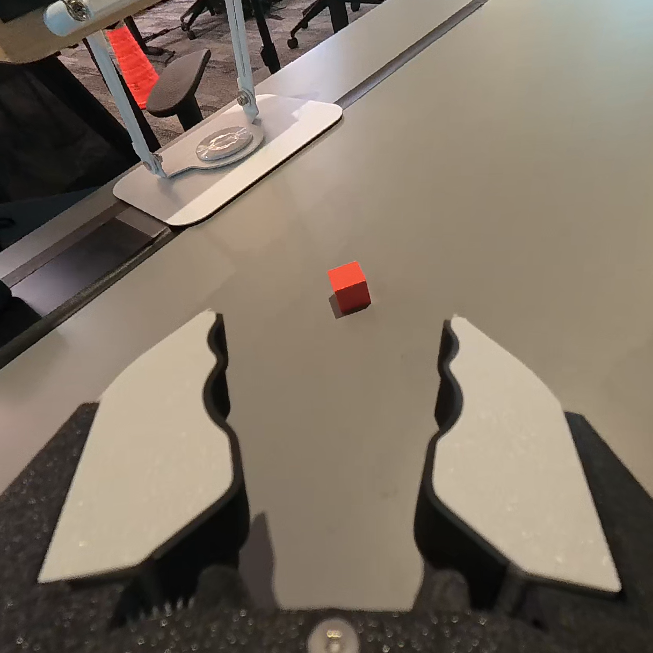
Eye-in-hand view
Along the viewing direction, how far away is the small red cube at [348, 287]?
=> 0.265 m from the camera.
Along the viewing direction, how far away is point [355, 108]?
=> 0.473 m from the camera.
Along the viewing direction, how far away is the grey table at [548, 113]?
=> 0.374 m from the camera.
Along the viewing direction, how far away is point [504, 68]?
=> 0.449 m from the camera.
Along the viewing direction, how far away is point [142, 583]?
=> 0.059 m from the camera.
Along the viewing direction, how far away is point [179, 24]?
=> 4.342 m from the camera.
